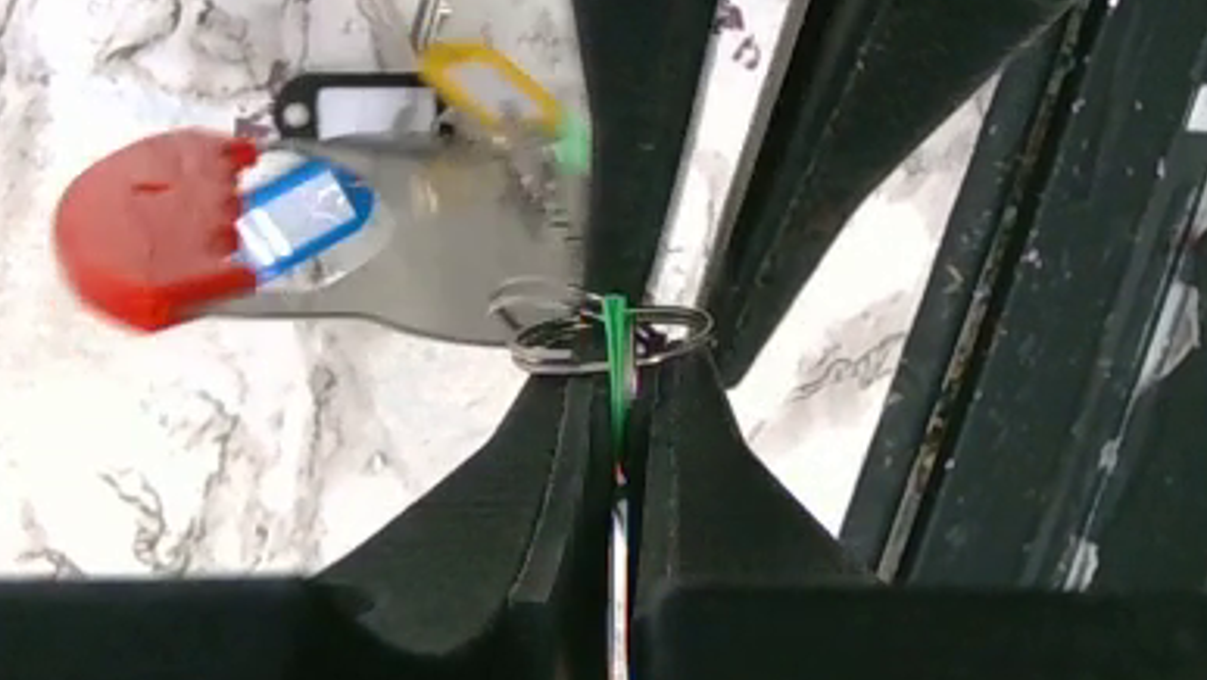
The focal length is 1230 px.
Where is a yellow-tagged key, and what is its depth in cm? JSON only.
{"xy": [475, 76], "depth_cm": 33.2}
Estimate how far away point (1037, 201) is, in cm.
40.8
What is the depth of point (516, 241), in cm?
34.3
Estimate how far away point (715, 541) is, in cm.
8.6
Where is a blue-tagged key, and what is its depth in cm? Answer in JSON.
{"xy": [316, 207], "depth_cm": 31.8}
